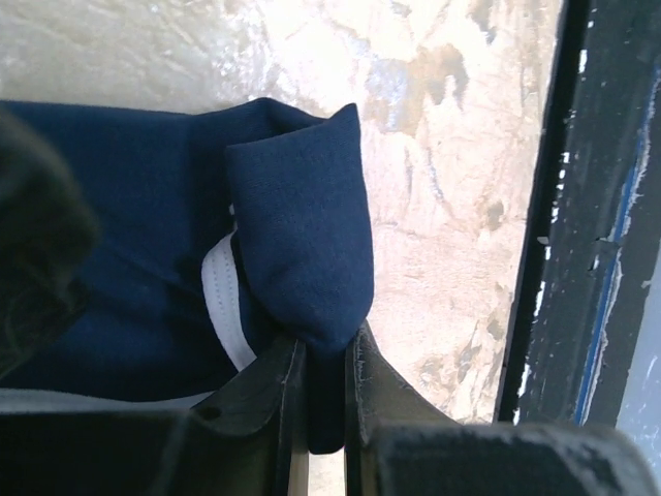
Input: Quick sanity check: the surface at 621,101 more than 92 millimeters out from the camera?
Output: yes
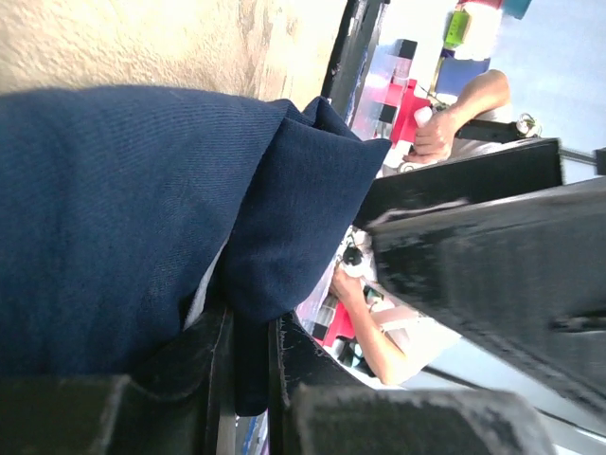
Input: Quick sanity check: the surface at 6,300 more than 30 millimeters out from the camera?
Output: yes
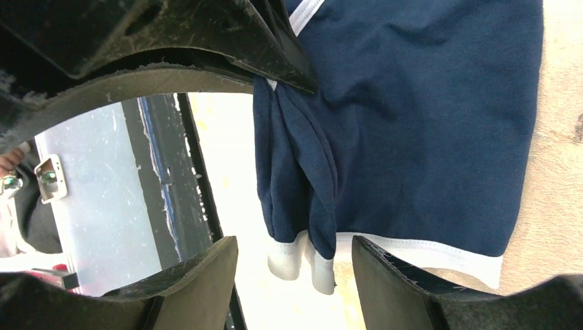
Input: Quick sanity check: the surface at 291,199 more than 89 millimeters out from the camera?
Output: yes
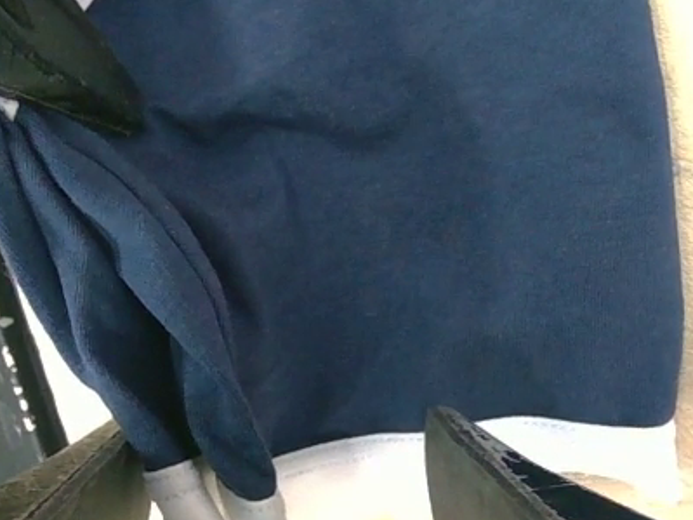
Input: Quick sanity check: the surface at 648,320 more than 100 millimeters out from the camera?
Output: yes
